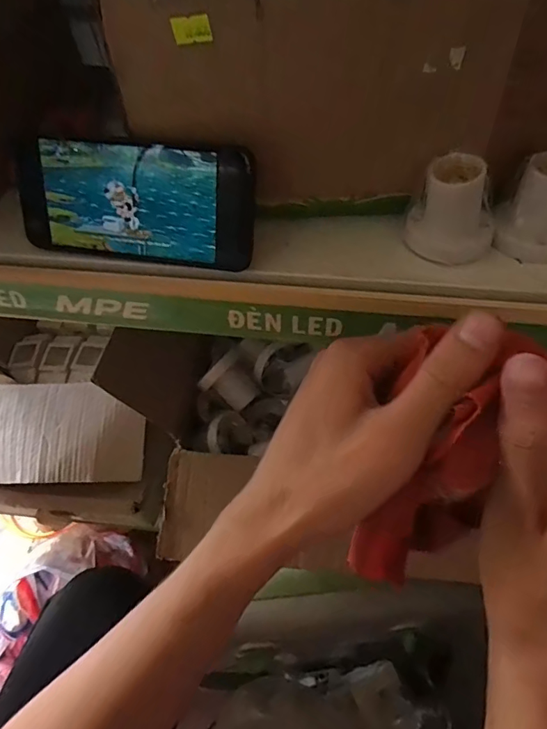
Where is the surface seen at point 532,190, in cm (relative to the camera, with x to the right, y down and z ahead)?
(16.6, -11.2, 30.4)

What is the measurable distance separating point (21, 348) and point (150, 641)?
63.6 centimetres

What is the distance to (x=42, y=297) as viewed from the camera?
356 millimetres

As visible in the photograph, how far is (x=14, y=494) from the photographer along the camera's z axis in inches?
23.86

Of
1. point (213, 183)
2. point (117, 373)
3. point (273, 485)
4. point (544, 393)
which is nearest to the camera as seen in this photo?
point (544, 393)

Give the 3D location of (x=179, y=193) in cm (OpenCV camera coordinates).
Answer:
(-6.1, -11.1, 30.7)

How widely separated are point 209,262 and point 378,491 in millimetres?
197

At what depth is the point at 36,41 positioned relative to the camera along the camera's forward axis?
41.6cm

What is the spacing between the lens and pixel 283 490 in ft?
0.692

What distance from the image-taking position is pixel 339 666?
0.540m

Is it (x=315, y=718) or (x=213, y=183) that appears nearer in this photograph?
(x=213, y=183)

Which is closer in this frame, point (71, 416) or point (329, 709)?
point (329, 709)

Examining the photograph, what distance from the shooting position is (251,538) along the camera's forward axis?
0.212 metres

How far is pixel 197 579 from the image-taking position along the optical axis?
21.7cm

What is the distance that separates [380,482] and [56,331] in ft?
2.369

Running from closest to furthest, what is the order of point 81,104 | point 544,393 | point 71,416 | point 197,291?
point 544,393
point 197,291
point 81,104
point 71,416

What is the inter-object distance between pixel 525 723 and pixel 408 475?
0.362 feet

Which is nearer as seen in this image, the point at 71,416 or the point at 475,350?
the point at 475,350

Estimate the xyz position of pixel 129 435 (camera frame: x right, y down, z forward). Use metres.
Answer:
(-0.180, 0.088, 0.593)

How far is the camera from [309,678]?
1.777 ft

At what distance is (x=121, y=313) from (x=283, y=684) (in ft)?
1.478

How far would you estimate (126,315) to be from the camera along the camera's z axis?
34.9cm

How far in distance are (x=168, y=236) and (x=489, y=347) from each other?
22.4cm
